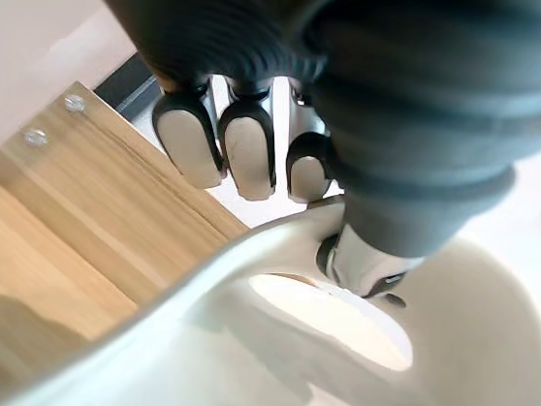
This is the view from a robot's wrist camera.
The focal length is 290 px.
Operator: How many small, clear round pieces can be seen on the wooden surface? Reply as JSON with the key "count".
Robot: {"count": 2}
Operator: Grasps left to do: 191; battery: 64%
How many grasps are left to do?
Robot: 191 grasps
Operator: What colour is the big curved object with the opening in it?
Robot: The big curved object is white.
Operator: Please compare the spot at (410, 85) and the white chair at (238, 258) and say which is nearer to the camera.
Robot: the spot at (410, 85)
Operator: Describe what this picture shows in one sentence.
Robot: A dark robot hand with pale finger pads reaches over a smooth, curved white object with an opening in it, next to a wooden surface.
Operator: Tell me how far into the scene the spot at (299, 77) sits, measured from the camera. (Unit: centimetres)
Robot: 6.5 cm
